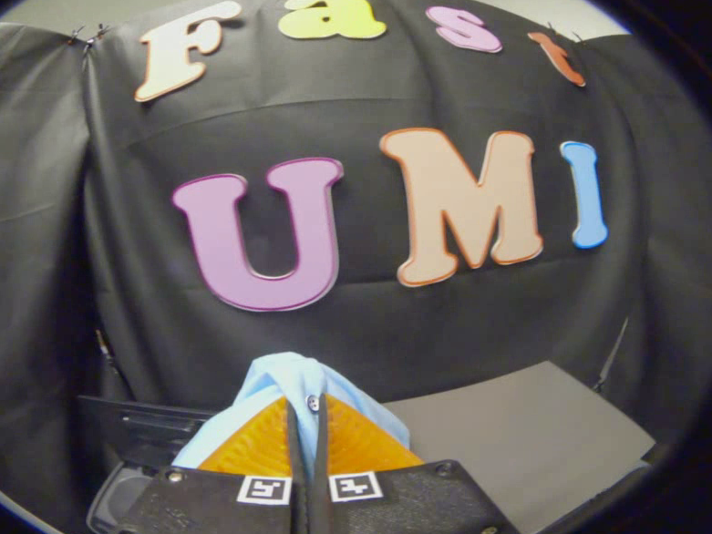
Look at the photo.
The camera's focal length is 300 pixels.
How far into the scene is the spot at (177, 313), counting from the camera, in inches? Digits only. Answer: 19.7
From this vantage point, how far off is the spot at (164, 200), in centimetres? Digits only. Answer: 45.5
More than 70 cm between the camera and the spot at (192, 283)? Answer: No
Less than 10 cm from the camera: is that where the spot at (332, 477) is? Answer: Yes
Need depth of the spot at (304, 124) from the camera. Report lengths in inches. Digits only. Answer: 17.3
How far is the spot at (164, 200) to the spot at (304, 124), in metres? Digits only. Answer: 0.299
